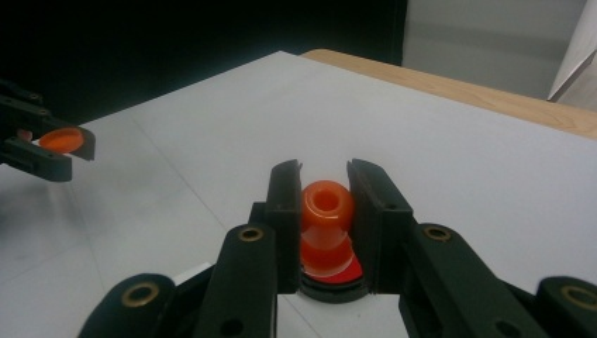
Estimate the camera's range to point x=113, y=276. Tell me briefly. About 223 millimetres.
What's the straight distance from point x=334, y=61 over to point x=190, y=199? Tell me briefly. 389 millimetres or so.
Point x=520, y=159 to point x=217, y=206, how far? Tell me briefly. Around 269 millimetres, point to point.
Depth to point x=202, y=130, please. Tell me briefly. It's 378 millimetres away.
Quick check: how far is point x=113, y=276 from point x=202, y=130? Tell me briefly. Close to 201 millimetres.
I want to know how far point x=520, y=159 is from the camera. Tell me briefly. Estimated at 267 millimetres.
